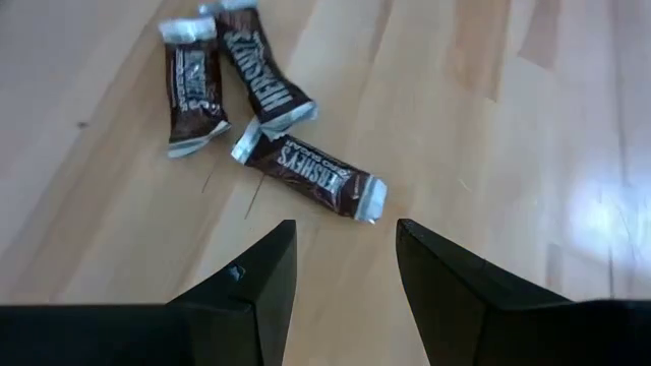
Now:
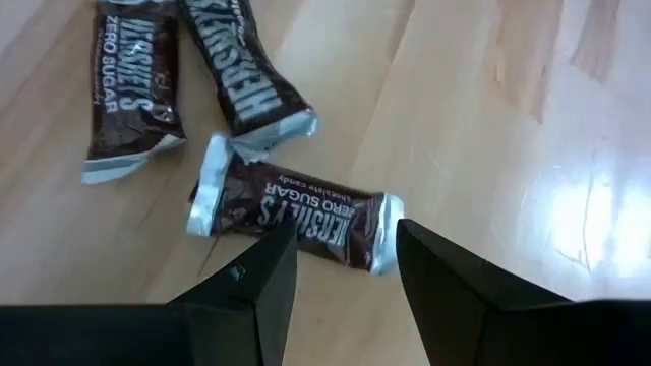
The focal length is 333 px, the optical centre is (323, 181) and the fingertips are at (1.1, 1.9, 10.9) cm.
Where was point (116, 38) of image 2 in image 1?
[182, 64]
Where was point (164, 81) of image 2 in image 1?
[214, 89]
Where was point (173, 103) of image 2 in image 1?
[220, 103]
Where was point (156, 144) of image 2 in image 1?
[212, 130]
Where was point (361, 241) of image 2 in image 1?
[350, 198]
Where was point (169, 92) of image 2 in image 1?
[218, 95]
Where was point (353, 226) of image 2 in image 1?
[345, 185]
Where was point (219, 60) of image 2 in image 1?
[248, 74]
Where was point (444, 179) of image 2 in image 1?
[418, 148]
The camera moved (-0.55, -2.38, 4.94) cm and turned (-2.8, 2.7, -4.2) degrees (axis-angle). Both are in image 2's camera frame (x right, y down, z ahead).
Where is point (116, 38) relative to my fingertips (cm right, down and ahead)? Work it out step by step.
Same point in image 1: (182, 64)
Lens distortion: small
With the camera's turn undone = (182, 64) rotated by (2.8, -2.7, 4.2) degrees = (170, 32)
Shift in x = 170 - 116 = 54 px
Pixels from centre = 170 - 323 = -153 px
Depth = (focal length · move right - pixels from centre · move ahead) / shift = (333 · (-0.55) - (-153) · 4.94) / 54 = (-183.15 - (-755.82)) / 54 = 572.67 / 54 = 10.6 cm
Right of the camera = (x - centre x) · depth / focal length = (116 - 323) · 10.6 / 333 = -6.6 cm
Down from the camera = (y - centre y) · depth / focal length = (38 - 181) · 10.6 / 333 = -4.6 cm
Offset = (right, down, depth) - fingertips = (-6.6, -4.6, 10.6) - (1.1, 1.9, 10.9) = (-7.7, -6.5, -0.3) cm
If I closed now, would that point be between the fingertips? no
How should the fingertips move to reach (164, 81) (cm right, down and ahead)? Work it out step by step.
Same point in image 1: (214, 89)
Lens distortion: small
With the camera's turn undone = (214, 89) rotated by (2.8, -2.7, 4.2) degrees = (202, 61)
Shift in x = 202 - 164 = 38 px
Pixels from centre = 202 - 323 = -121 px
Depth = (focal length · move right - pixels from centre · move ahead) / shift = (333 · (-0.55) - (-121) · 4.94) / 38 = (-183.15 - (-597.74)) / 38 = 414.59 / 38 = 10.9 cm
Right of the camera = (x - centre x) · depth / focal length = (164 - 323) · 10.9 / 333 = -5.2 cm
Down from the camera = (y - centre y) · depth / focal length = (81 - 181) · 10.9 / 333 = -3.3 cm
Offset = (right, down, depth) - fingertips = (-5.2, -3.3, 10.9) - (1.1, 1.9, 10.9) = (-6.3, -5.2, 0.0) cm
If I closed now, would that point be between the fingertips? no
